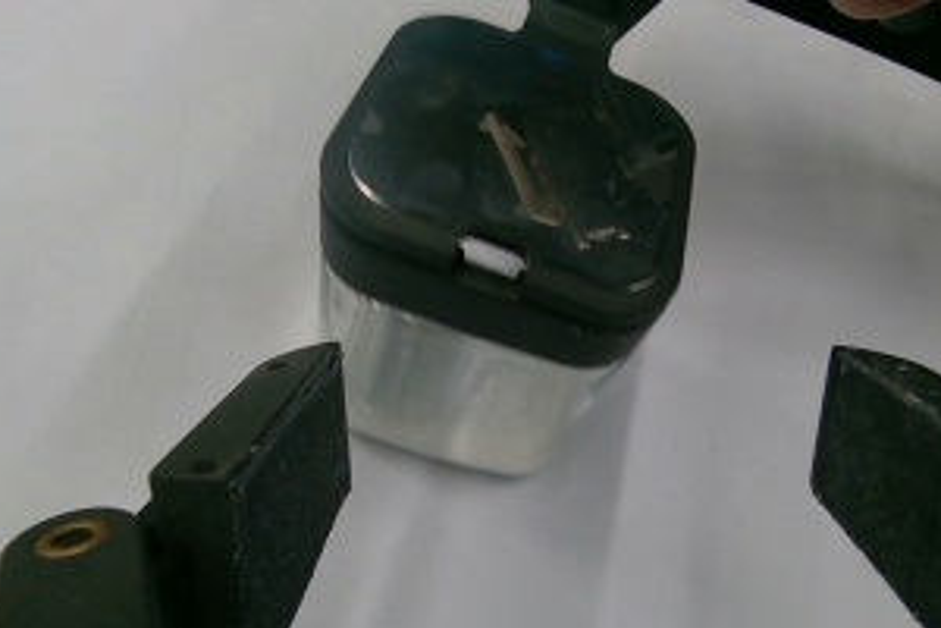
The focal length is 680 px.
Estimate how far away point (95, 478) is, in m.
0.170
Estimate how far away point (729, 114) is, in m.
0.314
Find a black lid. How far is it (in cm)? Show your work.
Position in the image: (506, 161)
Edges: (350, 112), (686, 224)
Apparent size = √((686 - 350)² + (224 - 112)²) = 354 px
Real size ≈ 7.3 cm
Depth = focal length × real size / apparent size = 680 × 7.3 / 354 = 14.0 cm
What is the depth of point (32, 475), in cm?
16.7
